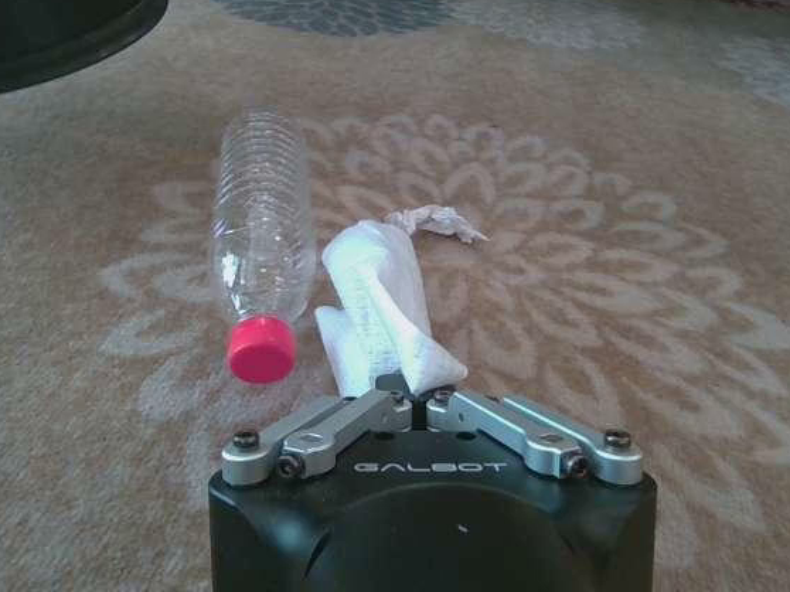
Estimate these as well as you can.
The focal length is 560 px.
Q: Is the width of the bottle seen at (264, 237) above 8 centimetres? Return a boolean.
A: false
